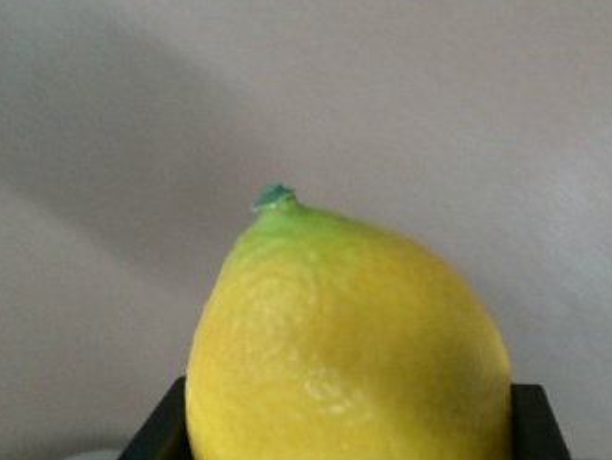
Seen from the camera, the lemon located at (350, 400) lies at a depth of 13.3 cm.
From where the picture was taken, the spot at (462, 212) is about 27.9 cm away.
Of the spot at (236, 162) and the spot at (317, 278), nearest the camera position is the spot at (317, 278).
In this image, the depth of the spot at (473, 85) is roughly 26.8 cm.
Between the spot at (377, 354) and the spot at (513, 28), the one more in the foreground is the spot at (377, 354).
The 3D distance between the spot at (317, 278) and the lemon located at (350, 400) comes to 2.4 cm.
